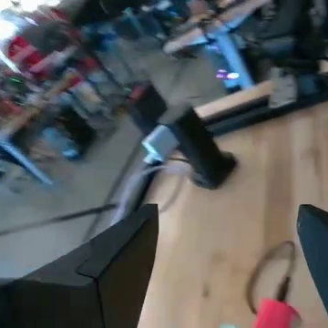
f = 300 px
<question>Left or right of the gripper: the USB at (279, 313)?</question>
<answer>right</answer>
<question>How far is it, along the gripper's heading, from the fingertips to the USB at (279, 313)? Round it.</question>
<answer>10 centimetres</answer>
